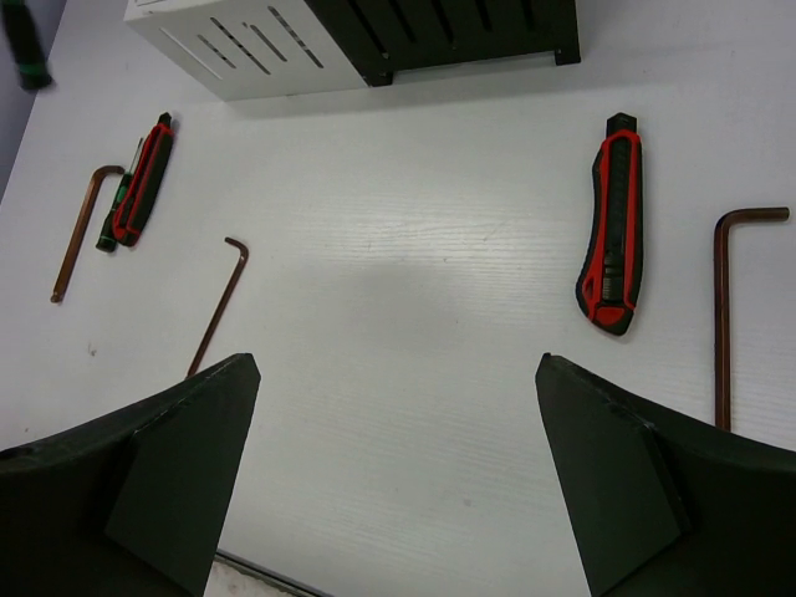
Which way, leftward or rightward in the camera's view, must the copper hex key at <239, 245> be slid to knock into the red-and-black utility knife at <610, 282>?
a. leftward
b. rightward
b
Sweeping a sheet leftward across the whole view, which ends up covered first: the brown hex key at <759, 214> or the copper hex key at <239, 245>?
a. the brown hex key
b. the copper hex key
a
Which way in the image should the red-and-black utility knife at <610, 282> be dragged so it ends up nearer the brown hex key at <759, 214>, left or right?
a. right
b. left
a
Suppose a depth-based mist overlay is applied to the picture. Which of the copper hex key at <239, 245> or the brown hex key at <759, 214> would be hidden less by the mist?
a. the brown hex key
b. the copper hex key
a
